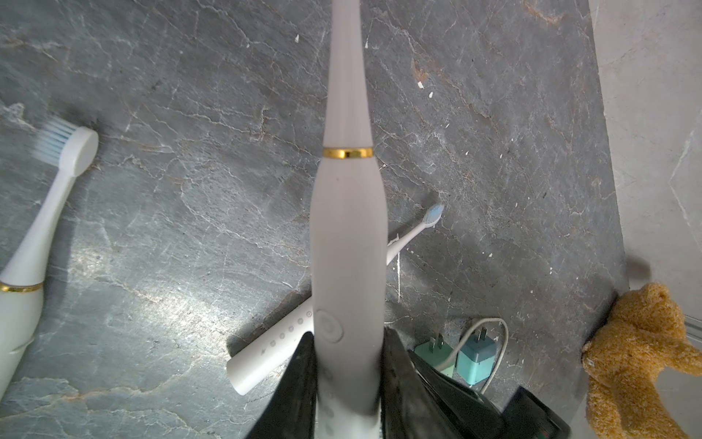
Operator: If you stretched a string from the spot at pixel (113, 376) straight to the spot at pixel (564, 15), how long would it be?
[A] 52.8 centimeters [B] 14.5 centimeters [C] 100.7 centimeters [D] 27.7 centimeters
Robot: A
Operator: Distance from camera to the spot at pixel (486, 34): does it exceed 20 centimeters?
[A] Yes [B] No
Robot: A
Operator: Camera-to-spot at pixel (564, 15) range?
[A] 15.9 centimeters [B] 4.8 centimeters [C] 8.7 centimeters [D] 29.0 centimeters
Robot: D
